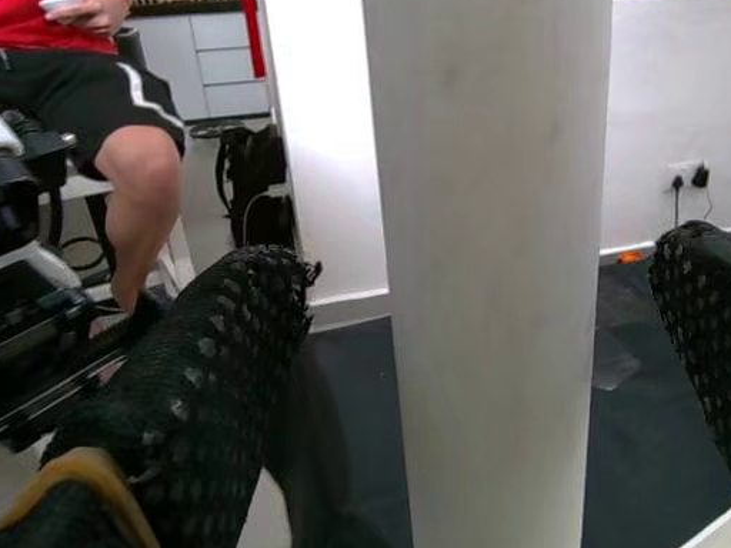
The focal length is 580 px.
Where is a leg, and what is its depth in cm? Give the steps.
Location: (139, 156)
Opposite edges: (105, 222), (177, 212)
Span in the image = √((177 - 105)² + (222 - 212)²) = 73 px
Physical span ≈ 11.7 cm
Depth = focal length × physical span / span in the image = 580 × 11.7 / 73 = 93.0 cm
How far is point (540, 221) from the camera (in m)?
0.08
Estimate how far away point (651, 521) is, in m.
0.27
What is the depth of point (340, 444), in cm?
31.4
